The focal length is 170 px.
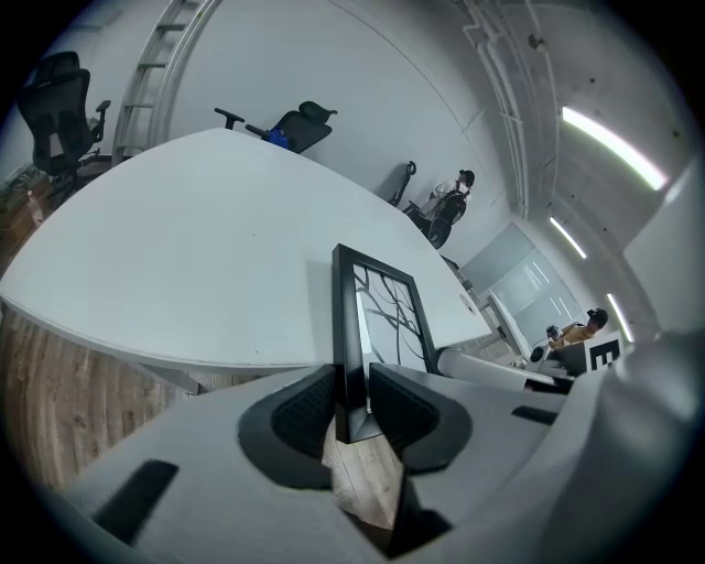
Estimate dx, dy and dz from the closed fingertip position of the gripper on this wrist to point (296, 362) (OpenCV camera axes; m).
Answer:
(-0.044, 0.000, -0.009)

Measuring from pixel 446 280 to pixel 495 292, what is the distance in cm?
547.8

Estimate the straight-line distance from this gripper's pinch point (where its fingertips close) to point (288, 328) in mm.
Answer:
57

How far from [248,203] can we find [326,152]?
2.07 meters

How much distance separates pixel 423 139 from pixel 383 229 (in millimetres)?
2496

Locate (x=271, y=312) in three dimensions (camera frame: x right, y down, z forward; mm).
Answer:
(-58, 22, 113)

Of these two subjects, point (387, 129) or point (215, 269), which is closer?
point (215, 269)

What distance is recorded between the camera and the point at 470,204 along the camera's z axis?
2994 millimetres

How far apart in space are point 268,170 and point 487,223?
5324mm

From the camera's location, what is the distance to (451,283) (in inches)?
16.85

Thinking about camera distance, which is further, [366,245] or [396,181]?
[396,181]

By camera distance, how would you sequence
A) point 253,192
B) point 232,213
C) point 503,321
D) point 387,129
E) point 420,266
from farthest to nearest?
point 387,129, point 503,321, point 420,266, point 253,192, point 232,213

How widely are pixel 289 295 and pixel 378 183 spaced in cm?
254.3

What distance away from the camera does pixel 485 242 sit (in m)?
4.39

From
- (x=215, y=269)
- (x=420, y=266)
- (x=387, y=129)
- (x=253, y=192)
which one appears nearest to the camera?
(x=215, y=269)

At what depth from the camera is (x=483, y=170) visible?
2353mm

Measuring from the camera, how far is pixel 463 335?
0.885 feet

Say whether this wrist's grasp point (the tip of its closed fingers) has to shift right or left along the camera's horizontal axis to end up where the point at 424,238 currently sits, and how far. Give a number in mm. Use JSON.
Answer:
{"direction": "right", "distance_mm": 278}

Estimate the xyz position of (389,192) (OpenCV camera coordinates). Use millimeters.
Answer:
(583, -1383, 2345)

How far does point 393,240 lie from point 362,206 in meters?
0.13

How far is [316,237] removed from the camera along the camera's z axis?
207mm

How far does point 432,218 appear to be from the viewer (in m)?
2.00

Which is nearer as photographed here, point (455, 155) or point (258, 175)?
point (258, 175)

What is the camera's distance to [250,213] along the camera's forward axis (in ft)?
0.54

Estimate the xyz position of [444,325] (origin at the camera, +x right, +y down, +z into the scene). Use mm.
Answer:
(156, 73, 253)

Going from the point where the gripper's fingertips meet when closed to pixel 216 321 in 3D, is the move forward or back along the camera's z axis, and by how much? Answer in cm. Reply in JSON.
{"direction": "back", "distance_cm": 2.3}

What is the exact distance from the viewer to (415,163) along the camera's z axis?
2.06 m
